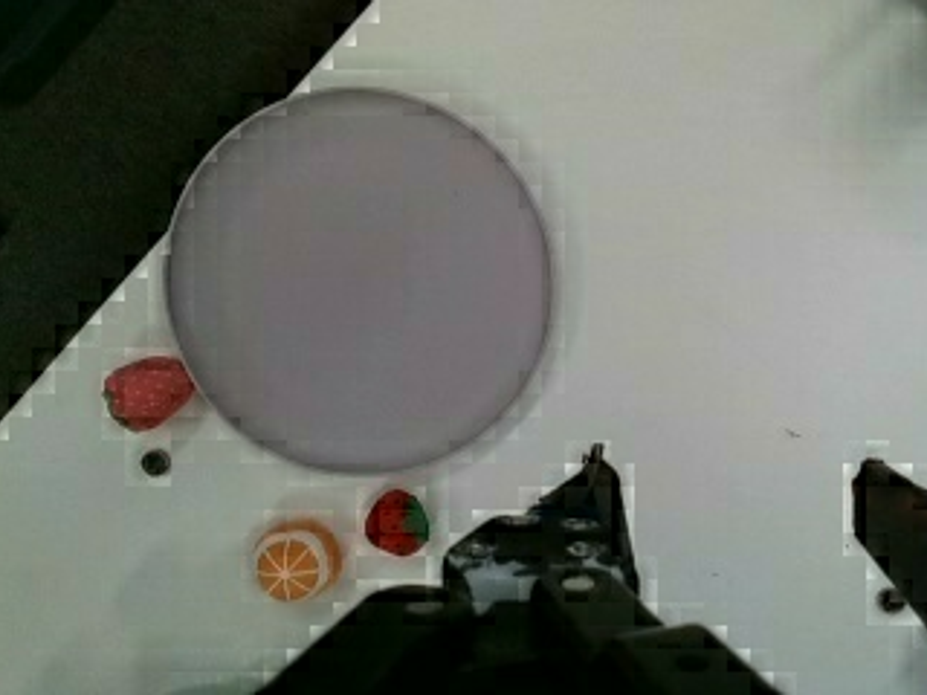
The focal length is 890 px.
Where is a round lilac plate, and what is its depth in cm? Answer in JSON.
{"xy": [357, 273], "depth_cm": 53.7}
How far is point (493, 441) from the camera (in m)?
0.560
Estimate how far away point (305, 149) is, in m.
0.527
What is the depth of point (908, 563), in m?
0.158
